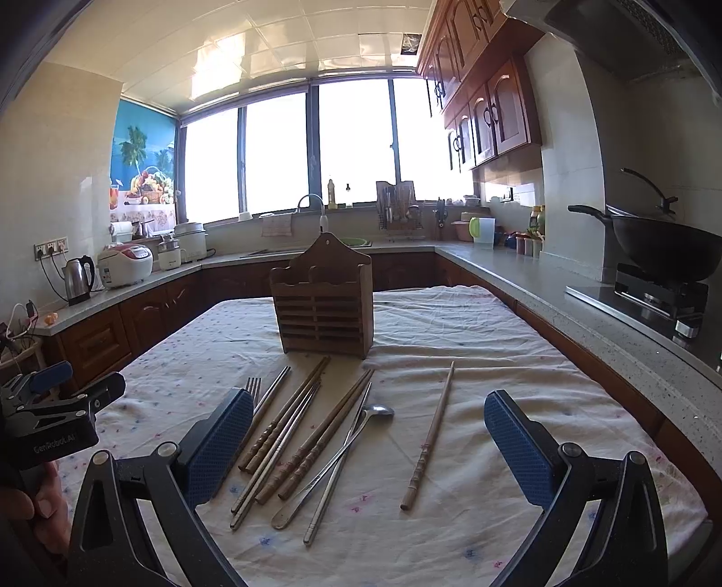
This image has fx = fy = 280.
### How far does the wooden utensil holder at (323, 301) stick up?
It stands 15.4 cm high.

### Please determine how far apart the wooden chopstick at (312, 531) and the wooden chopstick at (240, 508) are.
Roughly 6.2 cm in a straight line.

